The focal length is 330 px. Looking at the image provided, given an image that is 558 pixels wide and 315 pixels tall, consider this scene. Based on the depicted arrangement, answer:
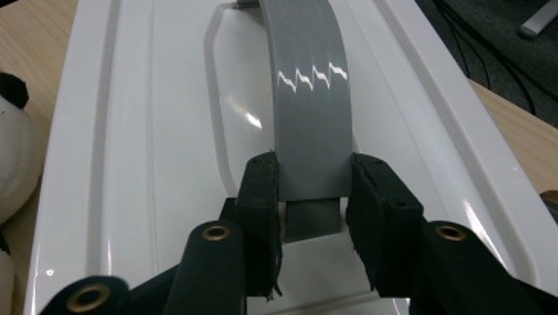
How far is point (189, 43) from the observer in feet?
0.742

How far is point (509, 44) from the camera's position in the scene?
128.6 centimetres

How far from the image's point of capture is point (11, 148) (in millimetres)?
204

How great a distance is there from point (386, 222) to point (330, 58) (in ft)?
0.187

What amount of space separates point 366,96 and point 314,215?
12.7cm

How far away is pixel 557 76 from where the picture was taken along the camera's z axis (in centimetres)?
120.5

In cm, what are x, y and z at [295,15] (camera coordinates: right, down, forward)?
(0.5, -4.8, 11.2)

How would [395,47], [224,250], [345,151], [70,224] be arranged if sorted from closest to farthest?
[224,250] < [345,151] < [70,224] < [395,47]

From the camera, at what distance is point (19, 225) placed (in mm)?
241

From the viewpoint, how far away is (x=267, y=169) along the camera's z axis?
9.2cm

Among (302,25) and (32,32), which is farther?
(32,32)

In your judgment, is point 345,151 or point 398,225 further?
point 345,151

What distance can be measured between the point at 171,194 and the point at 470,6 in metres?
1.652

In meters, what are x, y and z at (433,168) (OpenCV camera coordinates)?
(0.088, 0.006, 0.186)

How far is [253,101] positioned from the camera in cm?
20.6

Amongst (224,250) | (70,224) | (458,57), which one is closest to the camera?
(224,250)

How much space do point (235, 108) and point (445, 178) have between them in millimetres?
128

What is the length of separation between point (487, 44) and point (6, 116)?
151.9 cm

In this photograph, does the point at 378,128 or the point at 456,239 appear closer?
the point at 456,239

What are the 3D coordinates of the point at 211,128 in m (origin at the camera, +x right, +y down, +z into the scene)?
(-0.040, -0.017, 0.197)

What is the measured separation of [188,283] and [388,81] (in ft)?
0.631

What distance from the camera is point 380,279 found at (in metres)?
0.079

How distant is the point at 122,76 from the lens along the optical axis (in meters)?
0.207
